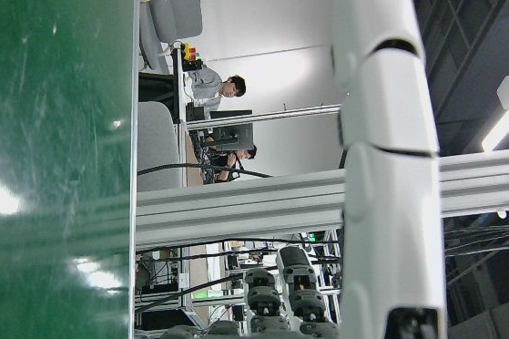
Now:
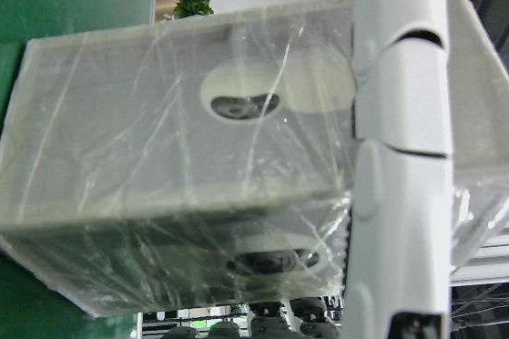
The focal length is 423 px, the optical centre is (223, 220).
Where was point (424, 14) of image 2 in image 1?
moved
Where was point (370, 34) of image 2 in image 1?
moved
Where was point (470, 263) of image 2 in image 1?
[449, 195]
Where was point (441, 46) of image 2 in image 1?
moved
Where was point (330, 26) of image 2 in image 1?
out of view
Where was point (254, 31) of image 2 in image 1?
out of view
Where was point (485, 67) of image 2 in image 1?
out of view
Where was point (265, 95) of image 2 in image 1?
out of view
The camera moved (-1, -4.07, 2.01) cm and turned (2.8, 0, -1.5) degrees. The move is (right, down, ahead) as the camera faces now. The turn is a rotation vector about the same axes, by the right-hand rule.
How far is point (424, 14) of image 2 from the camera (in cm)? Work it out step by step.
Same point in image 1: it moved, so can't triangulate
Depth by eye ≈ 7.6 cm
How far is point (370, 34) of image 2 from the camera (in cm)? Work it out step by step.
Same point in image 1: it moved, so can't triangulate
Depth by eye ≈ 8.0 cm
